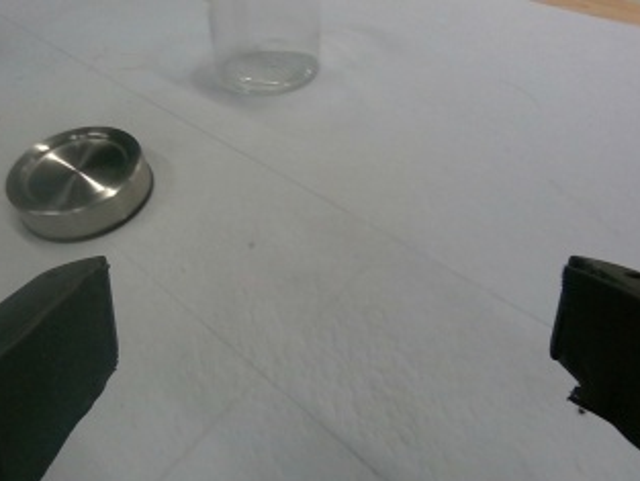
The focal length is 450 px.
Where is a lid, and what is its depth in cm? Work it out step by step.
Position in the image: (78, 183)
Edge pixels: (21, 212), (142, 151)
Apparent span = sqrt((142 - 21)^2 + (212 - 151)^2) = 136 px
Real span ≈ 6.6 cm
Depth = focal length * real span / apparent span = 450 * 6.6 / 136 = 21.8 cm
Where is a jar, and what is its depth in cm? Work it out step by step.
Position in the image: (264, 41)
Edge pixels: (213, 47), (320, 47)
Apparent span = 320 - 213 = 107 px
Real span ≈ 7.2 cm
Depth = focal length * real span / apparent span = 450 * 7.2 / 107 = 30.3 cm
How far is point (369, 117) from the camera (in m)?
0.283
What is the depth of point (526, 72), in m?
0.307
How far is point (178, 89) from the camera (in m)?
0.316
